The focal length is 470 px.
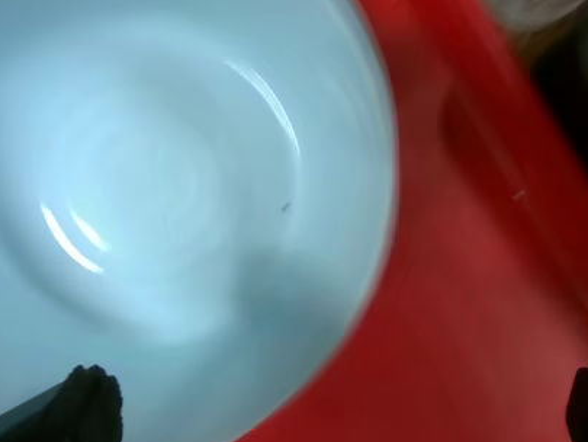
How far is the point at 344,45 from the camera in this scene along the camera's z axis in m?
0.14

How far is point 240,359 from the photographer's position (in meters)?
0.14

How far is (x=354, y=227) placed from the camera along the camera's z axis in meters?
0.14

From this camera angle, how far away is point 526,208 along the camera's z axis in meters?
0.16

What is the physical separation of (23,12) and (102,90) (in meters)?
0.03

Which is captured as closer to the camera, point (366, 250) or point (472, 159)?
point (366, 250)

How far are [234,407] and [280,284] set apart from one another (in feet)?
0.12

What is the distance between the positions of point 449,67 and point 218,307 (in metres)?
0.12

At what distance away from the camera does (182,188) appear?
0.492 ft

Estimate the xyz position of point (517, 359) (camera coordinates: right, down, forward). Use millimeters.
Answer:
(79, 49, 157)

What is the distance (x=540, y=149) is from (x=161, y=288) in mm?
132

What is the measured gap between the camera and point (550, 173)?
153 mm

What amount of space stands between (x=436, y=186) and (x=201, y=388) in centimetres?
10.0

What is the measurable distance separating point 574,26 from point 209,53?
13.3 centimetres

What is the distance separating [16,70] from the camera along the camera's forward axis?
0.493 ft

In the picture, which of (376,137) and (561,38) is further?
(561,38)

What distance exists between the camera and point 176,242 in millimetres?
148

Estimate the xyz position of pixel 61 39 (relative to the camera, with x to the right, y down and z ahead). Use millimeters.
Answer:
(-70, -55, 151)

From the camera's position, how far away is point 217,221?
5.88 inches

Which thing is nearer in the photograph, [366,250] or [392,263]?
[366,250]

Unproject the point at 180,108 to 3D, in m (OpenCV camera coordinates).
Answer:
(-0.035, -0.035, 0.152)
